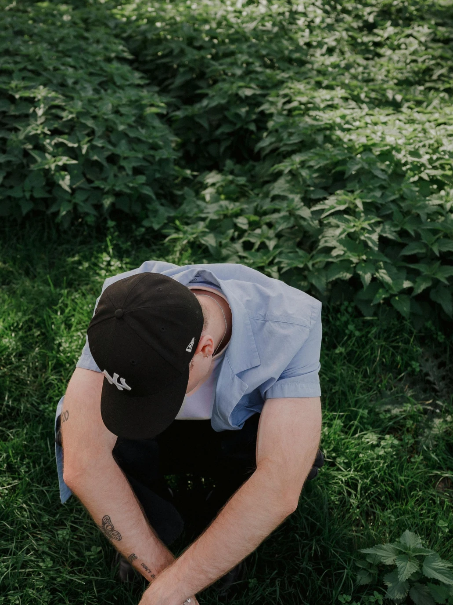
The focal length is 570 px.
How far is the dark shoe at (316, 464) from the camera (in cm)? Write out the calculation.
Edge pixels: (320, 448), (307, 481)
Real size parallel to the image plane: about 12.6 cm
Size in pixels = sqrt((320 - 307)^2 + (481 - 448)^2) = 35 px
Distance = focal length * real size / size in pixels = 570 * 12.6 / 35 = 205.2 cm
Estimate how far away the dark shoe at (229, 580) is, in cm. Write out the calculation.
Edge pixels: (216, 593), (245, 564)
Real size parallel to the image plane: about 15.3 cm
Size in pixels = sqrt((245 - 216)^2 + (593 - 564)^2) = 41 px
Distance = focal length * real size / size in pixels = 570 * 15.3 / 41 = 212.7 cm
